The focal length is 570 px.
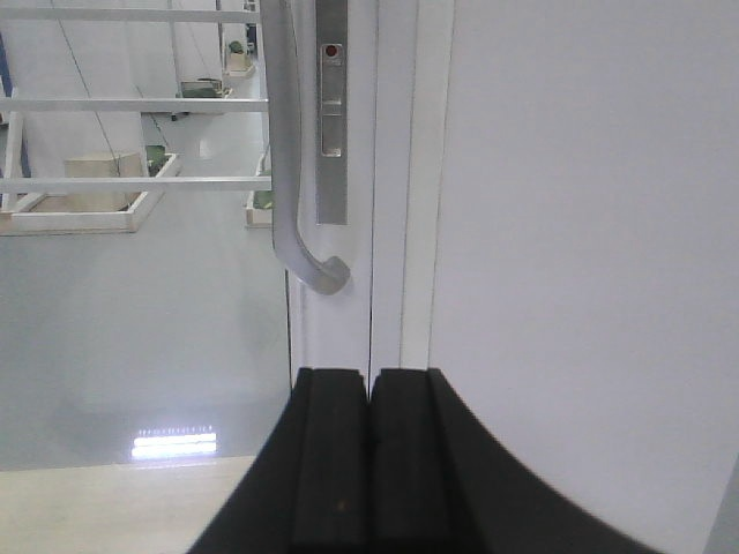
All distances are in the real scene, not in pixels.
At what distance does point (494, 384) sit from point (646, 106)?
0.31 meters

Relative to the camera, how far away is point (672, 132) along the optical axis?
51.9 centimetres

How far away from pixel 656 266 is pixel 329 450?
0.56m

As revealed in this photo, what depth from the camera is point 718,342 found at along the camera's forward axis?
0.61m

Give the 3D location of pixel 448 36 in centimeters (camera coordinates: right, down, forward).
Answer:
(6.2, -17.8, 46.1)

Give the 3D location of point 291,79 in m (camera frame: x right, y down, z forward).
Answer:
(-0.057, -0.128, 0.409)

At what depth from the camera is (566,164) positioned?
1.713 ft

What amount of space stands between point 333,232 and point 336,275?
0.04 meters

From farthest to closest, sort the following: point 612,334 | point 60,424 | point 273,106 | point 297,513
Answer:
point 60,424
point 612,334
point 273,106
point 297,513

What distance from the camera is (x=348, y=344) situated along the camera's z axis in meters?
0.56

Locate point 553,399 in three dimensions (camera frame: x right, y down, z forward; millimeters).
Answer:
(198, 153, 629)

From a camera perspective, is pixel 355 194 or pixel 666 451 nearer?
pixel 355 194

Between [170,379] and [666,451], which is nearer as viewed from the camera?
[666,451]

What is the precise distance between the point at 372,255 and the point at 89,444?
1.38 m

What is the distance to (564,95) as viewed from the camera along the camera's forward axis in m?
0.50

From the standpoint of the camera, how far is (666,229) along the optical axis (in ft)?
1.83

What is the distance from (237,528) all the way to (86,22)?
1.626ft

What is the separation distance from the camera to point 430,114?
48.1cm

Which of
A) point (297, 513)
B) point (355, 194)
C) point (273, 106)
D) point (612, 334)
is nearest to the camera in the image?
point (297, 513)

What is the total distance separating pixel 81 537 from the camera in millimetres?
1142

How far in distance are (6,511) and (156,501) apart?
0.990ft

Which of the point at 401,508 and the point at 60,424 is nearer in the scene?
the point at 401,508

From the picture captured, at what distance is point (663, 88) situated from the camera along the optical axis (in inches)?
19.80
